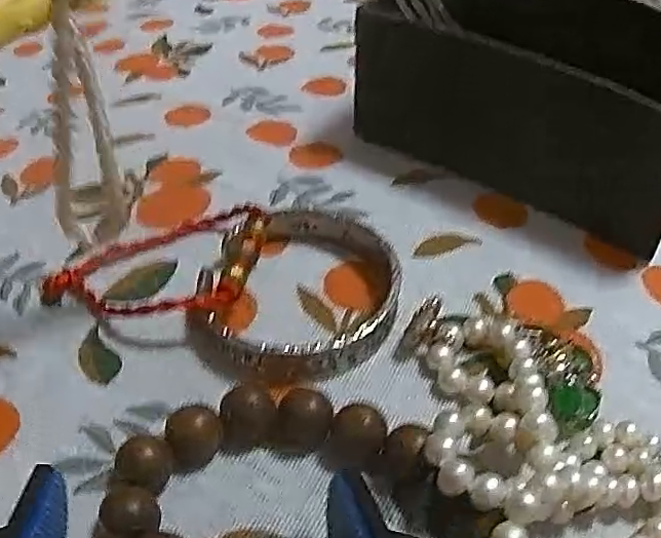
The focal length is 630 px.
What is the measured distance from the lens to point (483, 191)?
232 millimetres

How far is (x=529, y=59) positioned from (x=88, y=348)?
0.165 meters

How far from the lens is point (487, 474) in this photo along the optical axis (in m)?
0.127

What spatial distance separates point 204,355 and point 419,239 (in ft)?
0.271

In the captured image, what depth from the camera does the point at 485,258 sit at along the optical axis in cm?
20.5

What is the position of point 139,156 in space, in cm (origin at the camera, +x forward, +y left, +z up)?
(24.4, 7.6, 4.6)

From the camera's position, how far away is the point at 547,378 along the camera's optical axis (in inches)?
6.05

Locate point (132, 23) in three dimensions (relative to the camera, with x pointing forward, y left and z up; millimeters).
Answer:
(365, 118, 158)

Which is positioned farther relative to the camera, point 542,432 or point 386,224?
point 386,224

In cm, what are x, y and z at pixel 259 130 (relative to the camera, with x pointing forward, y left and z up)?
(25.8, 2.8, 5.8)

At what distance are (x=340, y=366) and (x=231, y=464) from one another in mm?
40

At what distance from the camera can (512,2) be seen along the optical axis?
0.977ft

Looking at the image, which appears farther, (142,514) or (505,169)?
(505,169)

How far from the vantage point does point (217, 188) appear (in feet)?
0.746

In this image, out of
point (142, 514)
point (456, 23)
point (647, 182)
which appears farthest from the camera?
point (456, 23)

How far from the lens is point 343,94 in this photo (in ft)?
0.937

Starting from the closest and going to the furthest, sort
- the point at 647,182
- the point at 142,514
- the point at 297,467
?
the point at 142,514
the point at 297,467
the point at 647,182

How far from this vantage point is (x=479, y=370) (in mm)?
168

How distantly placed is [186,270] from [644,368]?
0.476 ft

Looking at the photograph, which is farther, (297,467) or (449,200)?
(449,200)

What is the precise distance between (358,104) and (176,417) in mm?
152

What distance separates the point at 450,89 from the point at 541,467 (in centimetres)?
13.9

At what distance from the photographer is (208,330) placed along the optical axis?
171 millimetres
